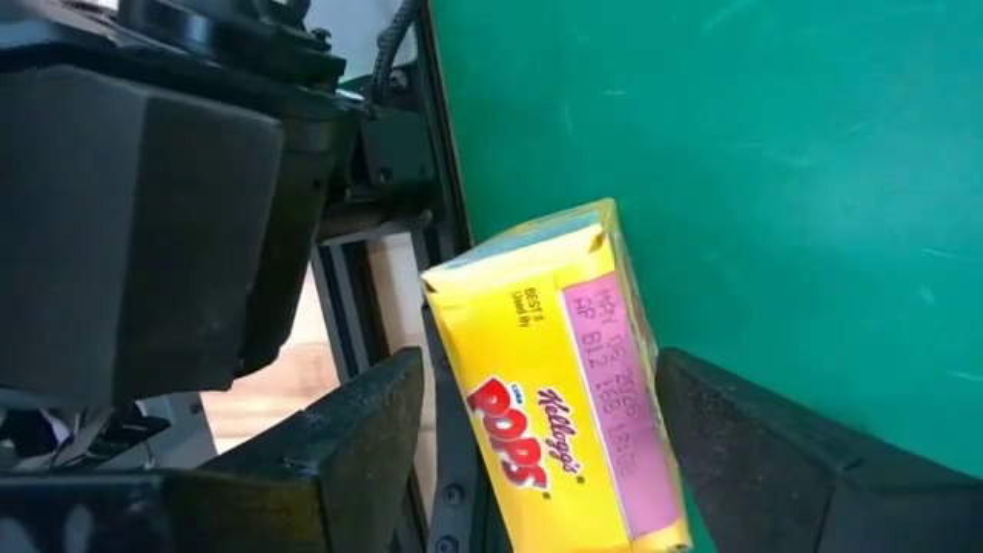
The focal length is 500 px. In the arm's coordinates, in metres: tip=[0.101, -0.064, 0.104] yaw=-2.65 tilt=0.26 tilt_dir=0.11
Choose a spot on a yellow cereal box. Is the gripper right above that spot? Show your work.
Yellow cereal box: pixel (569, 400)
Where the gripper would land: (541, 368)
Gap right in the image ≈ 0.008 m
Gap up in the image ≈ -0.001 m
Image right, in the arm's axes = (cos(yaw), sin(yaw)) = (cos(-2.65), sin(-2.65)) = (-0.882, -0.472)
Image up, in the arm's axes = (-sin(yaw), cos(yaw)) = (0.472, -0.882)
Move = gap right · image right + gap up · image up = 0.008 · (-0.882, -0.472) + (-0.001) · (0.472, -0.882) = (-0.008, -0.003) m
Target = tip + move = (0.101, -0.064) + (-0.008, -0.003) = (0.093, -0.067) m
Length of the move = √((-0.008)² + (-0.003)²) = 0.009 m
Lined up (within 0.02 m)? 0.009 < 0.02, so yes
